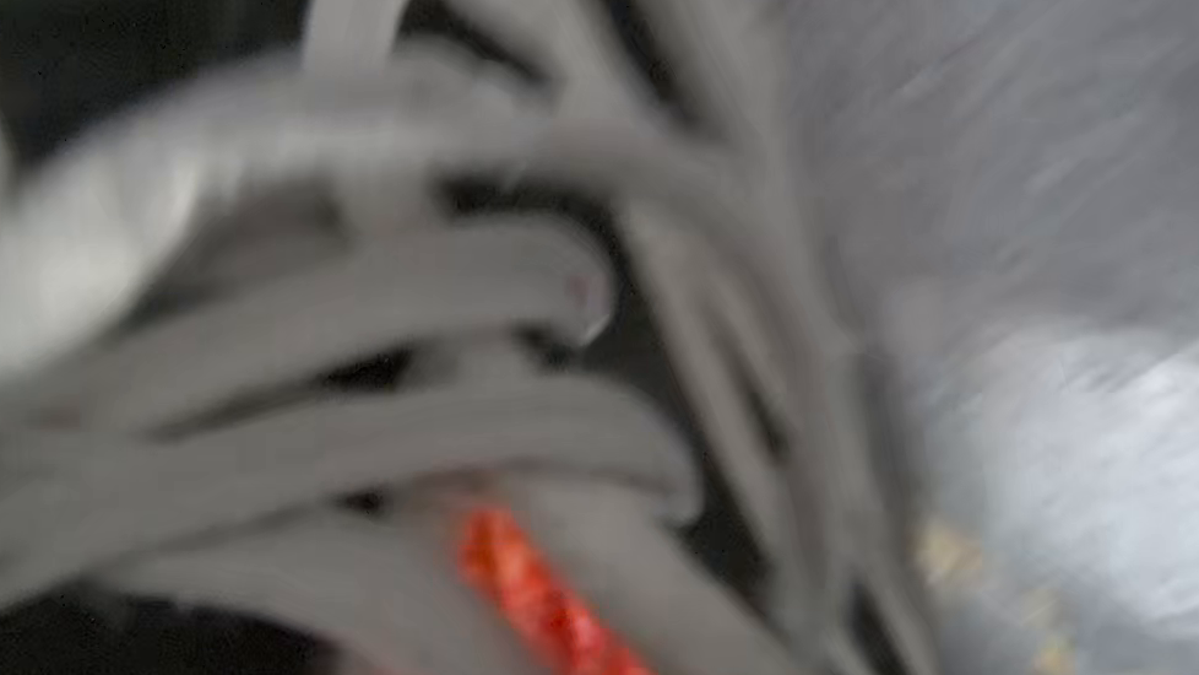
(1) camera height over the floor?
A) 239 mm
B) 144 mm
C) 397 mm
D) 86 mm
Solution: B
